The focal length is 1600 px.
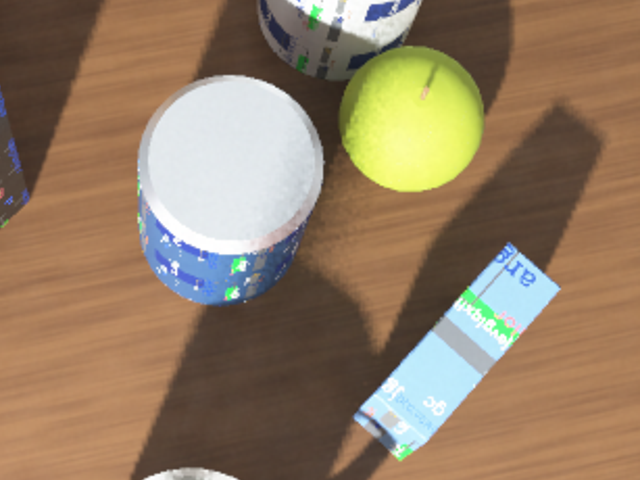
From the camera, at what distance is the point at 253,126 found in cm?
63.5

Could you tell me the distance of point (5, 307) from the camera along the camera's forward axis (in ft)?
2.36

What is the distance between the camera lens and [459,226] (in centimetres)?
75.0

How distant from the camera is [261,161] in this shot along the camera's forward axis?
2.074 feet

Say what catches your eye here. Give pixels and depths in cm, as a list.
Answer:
- can [226,188]: 62.8 cm
